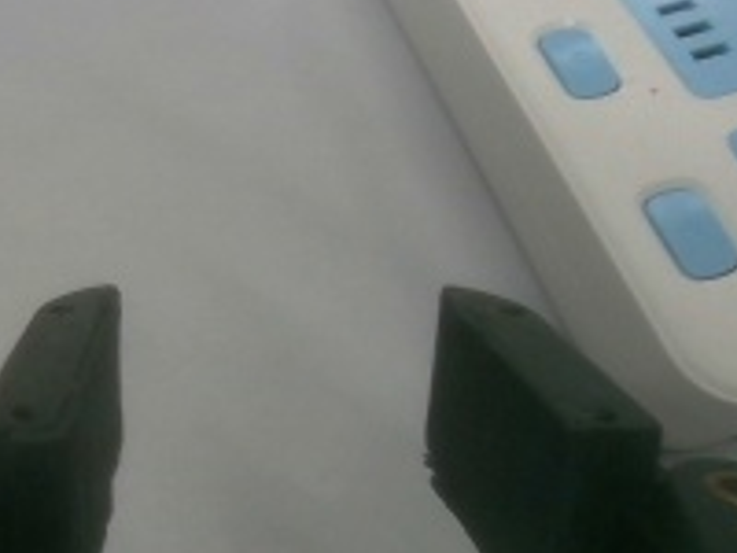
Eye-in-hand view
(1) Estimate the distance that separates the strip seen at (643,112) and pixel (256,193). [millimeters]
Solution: 80 millimeters
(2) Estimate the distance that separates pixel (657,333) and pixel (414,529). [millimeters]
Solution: 55 millimeters
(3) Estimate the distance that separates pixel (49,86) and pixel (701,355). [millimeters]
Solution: 153 millimeters
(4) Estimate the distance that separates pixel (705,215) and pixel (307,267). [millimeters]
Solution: 75 millimeters
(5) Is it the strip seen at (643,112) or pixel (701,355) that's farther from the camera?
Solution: the strip seen at (643,112)
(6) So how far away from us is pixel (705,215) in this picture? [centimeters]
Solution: 15.7 centimeters
